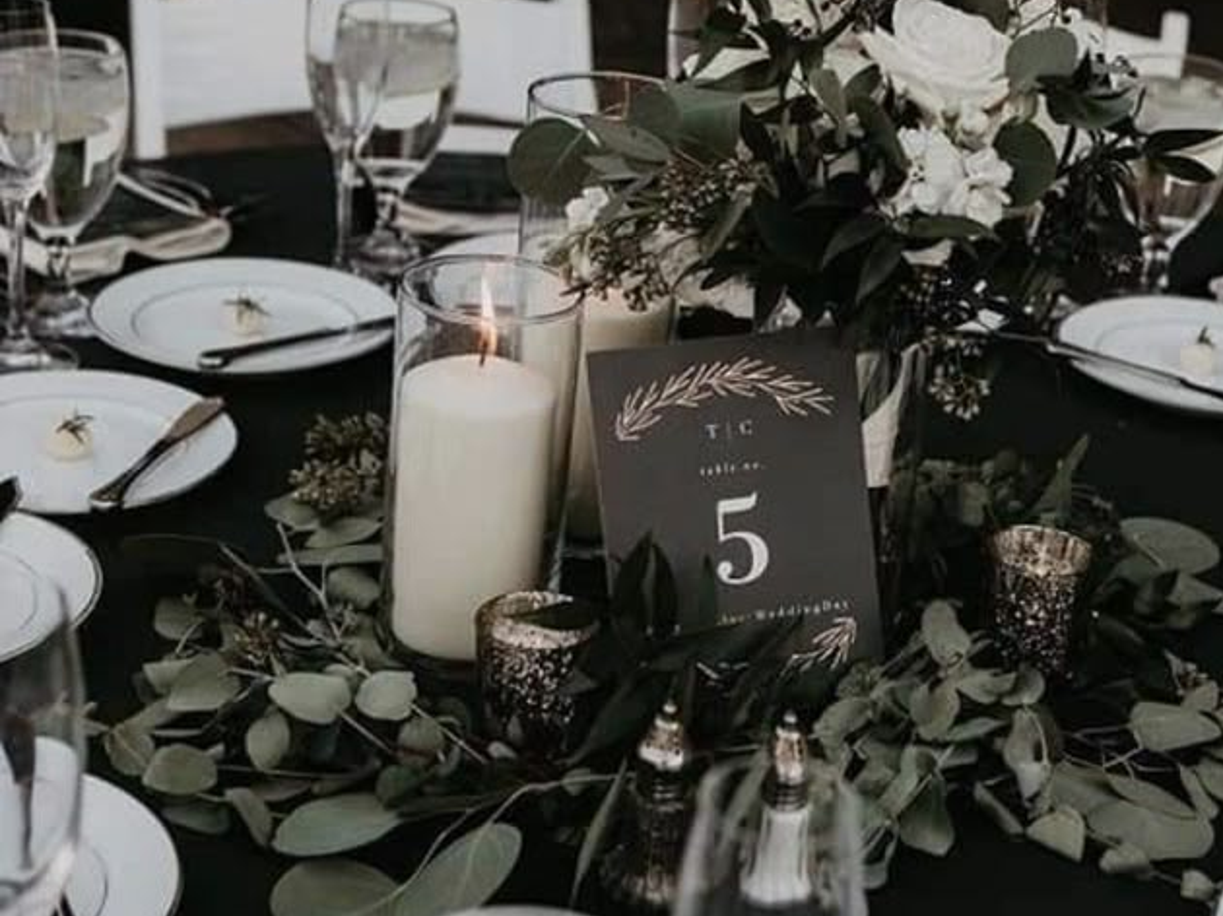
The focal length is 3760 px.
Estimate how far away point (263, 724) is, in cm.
192.4
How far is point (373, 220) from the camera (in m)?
2.846
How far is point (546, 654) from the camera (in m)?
1.907
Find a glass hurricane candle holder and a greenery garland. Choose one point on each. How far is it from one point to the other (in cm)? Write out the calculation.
Glass hurricane candle holder: pixel (565, 235), depth ≈ 207.6 cm
Greenery garland: pixel (899, 724), depth ≈ 198.0 cm
Gap in the image plane ≈ 31.6 cm
Depth gap = 207.6 - 198.0 = 9.6 cm
Total distance = √(gap in the image plane² + depth gap²) = √(31.6² + 9.6²) = 33.0 cm
